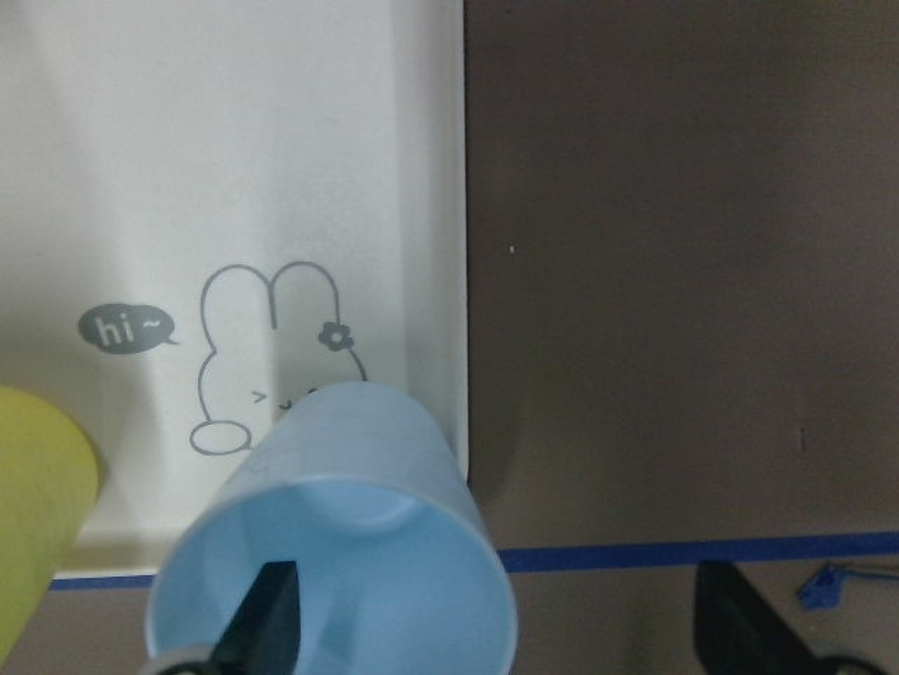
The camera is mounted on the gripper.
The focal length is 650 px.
<question>What forward advance puts the fingertips level with the pale blue cup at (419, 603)? Tell me briefly.</question>
<answer>Looks like 1.9 cm.</answer>
<question>Does reaching the pale blue cup mean moving the hand left or right? Tell me briefly.</question>
<answer>left</answer>
<question>Up or down, and how much, to bring the fingers in line with the pale blue cup in the wrist camera picture? Tell me briefly.</question>
<answer>1.8 cm down in the wrist view.</answer>
